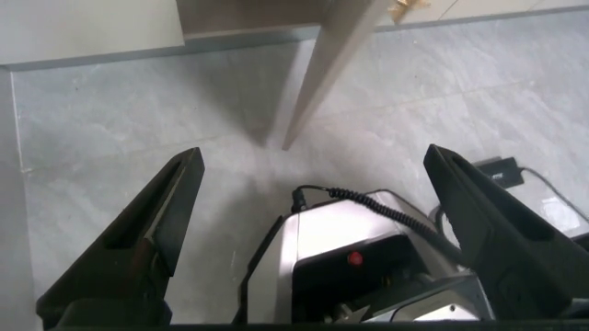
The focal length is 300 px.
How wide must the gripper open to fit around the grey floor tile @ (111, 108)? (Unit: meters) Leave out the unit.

0.264

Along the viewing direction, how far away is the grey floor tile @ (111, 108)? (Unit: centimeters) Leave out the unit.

82.8

